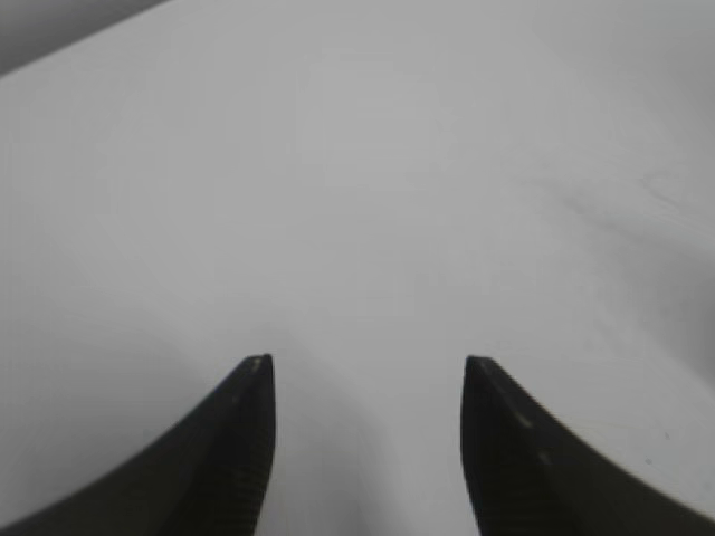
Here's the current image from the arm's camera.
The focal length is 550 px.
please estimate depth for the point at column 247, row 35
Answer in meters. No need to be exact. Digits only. 0.29
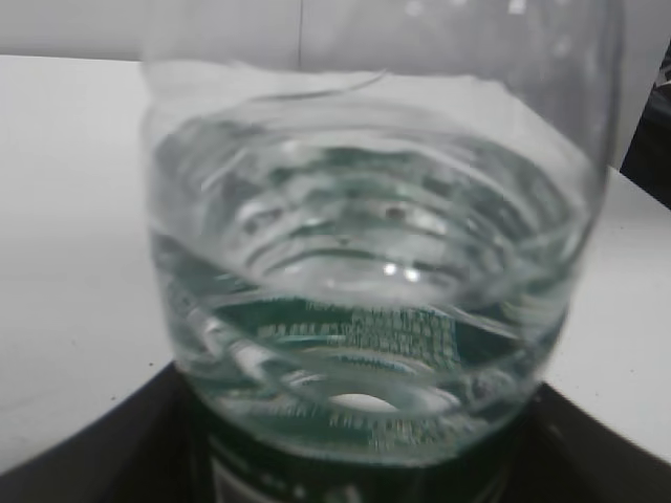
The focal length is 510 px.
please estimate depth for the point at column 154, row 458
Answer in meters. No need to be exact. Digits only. 0.08
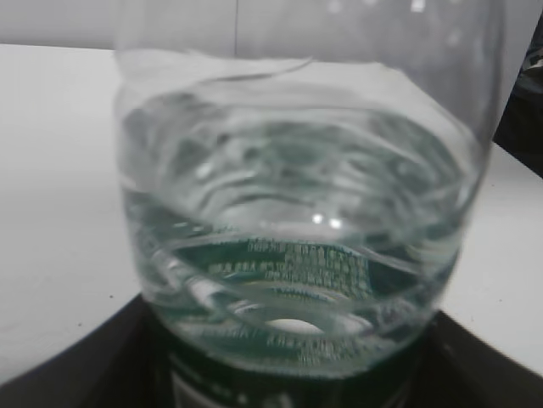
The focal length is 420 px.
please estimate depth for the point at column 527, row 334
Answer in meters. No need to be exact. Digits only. 0.19
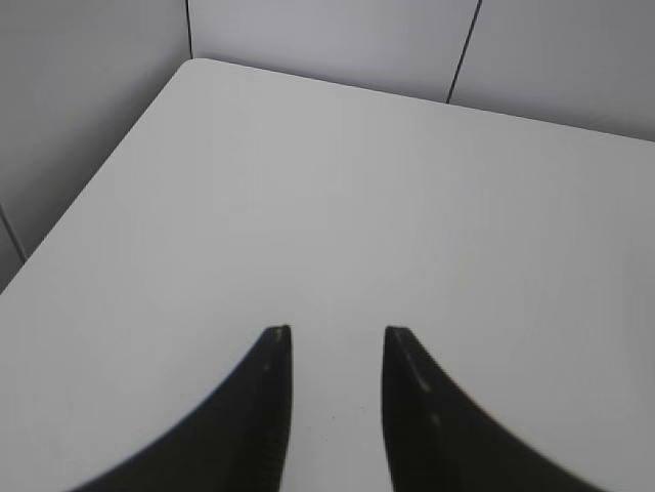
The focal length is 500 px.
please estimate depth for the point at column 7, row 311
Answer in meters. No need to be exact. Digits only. 0.40
